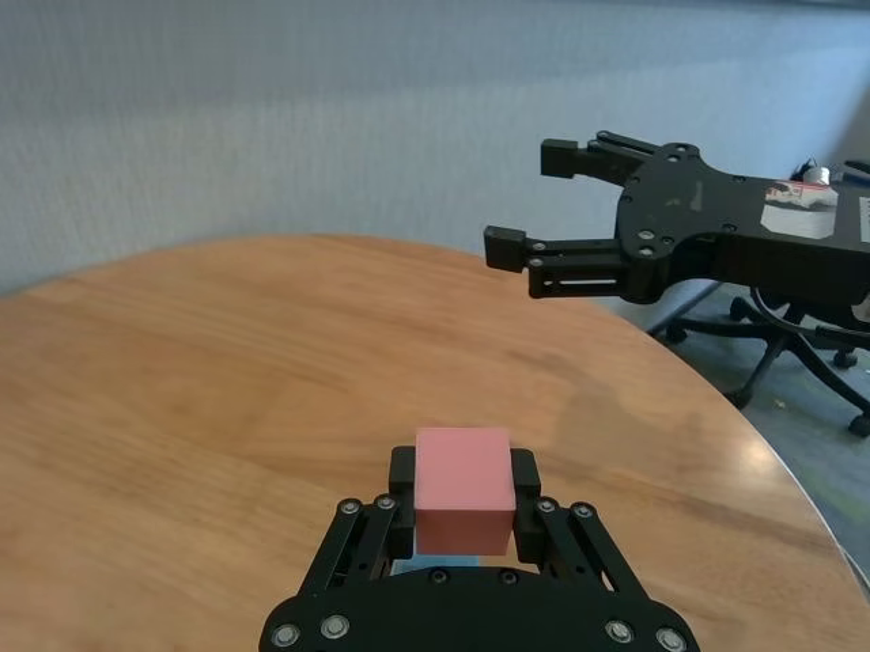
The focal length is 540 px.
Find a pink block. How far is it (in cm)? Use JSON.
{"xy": [464, 481], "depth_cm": 16.2}
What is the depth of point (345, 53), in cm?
52.3
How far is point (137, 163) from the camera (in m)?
0.441
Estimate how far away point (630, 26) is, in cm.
83.8
